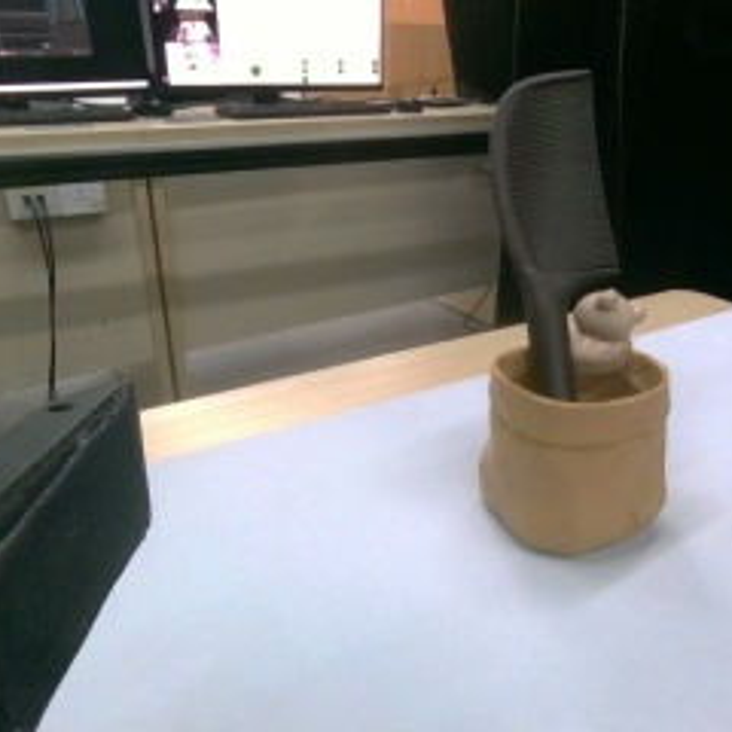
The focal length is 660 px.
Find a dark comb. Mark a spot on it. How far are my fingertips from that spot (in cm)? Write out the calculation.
Where the fingertips would meet: pixel (435, 409), depth ~ 11.4 cm
Dark comb: pixel (553, 215), depth ~ 30.9 cm
Ahead = object depth - fingertip depth = 30.9 - 11.4 = 19.5 cm
Right of the fingertips ~ 7.2 cm
Down from the fingertips ~ -7.8 cm
Distance = sqrt(ahead**2 + right**2 + down**2) = sqrt(19.5**2 + 7.2**2 + (-7.8)**2) = 22.2 cm
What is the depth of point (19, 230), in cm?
123.4
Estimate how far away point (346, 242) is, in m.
1.632
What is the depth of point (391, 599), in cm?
27.0
